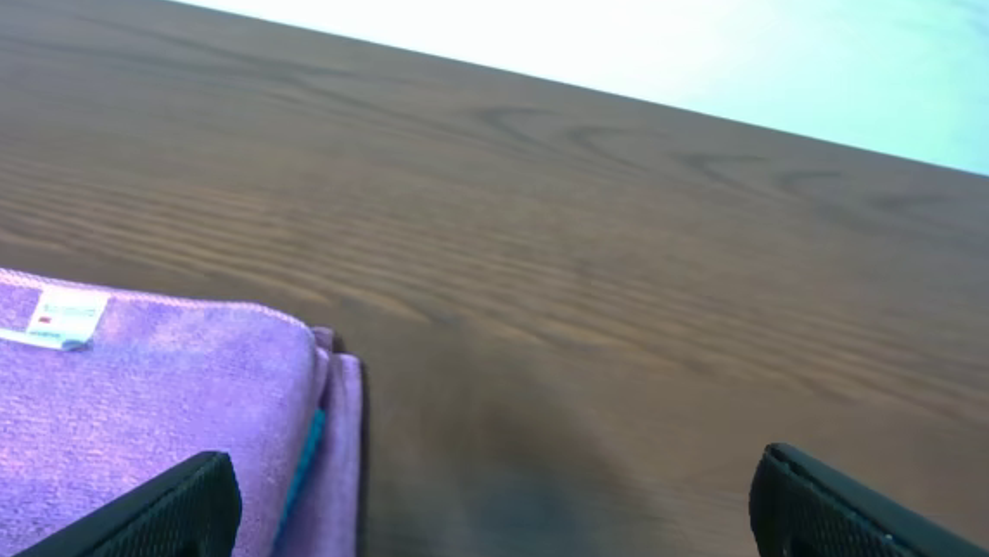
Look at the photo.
gripper lateral delta to the tag at 68,315: left 153mm
approach-axis distance from the fingertips to the tag at 68,315: 107mm
